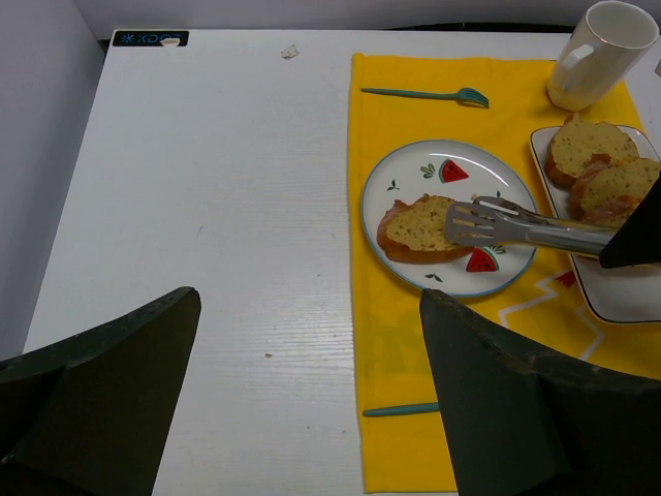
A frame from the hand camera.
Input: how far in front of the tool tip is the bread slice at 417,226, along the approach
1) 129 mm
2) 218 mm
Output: 2
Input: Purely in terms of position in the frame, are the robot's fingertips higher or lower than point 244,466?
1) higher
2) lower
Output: 1
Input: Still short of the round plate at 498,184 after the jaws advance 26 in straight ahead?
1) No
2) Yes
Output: 1
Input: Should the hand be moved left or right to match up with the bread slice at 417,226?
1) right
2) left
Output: 1
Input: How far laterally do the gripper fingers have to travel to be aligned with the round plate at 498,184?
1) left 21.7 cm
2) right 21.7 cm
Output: 2
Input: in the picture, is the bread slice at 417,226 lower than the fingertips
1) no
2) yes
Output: 1
